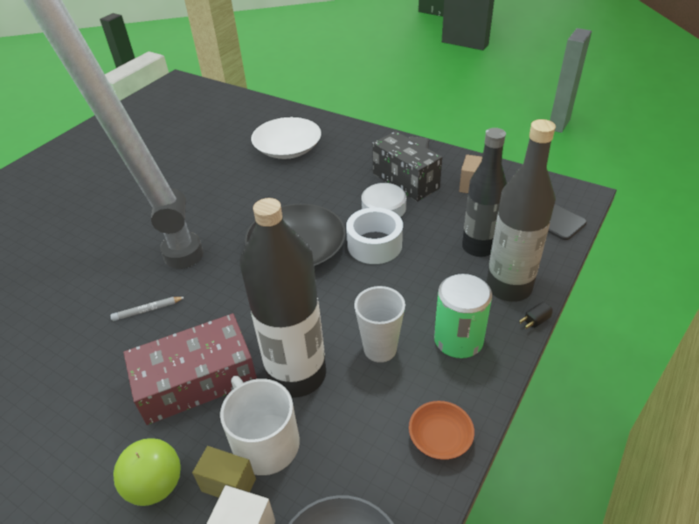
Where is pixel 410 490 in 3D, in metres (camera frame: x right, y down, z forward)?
(0.076, 0.284, 0.717)

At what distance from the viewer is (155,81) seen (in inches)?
61.75

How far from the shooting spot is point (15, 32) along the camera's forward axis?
12.409 feet

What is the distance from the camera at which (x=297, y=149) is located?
1284 millimetres

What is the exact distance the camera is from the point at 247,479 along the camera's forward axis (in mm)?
708

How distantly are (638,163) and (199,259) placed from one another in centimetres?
210.2

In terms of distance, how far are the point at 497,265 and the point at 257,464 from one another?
0.464 m

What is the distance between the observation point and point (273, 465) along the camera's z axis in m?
0.728

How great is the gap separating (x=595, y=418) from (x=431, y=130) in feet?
5.141

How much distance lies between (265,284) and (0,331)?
55.2cm

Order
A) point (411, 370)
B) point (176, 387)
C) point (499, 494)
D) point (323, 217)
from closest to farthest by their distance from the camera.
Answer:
point (176, 387), point (411, 370), point (323, 217), point (499, 494)

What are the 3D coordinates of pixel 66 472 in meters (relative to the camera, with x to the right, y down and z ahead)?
(-0.370, 0.276, 0.754)

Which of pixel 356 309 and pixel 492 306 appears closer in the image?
pixel 356 309

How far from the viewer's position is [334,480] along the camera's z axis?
731mm

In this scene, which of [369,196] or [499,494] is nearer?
[369,196]

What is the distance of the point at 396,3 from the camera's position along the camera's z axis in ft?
12.843

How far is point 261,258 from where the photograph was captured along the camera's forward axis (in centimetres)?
65.5
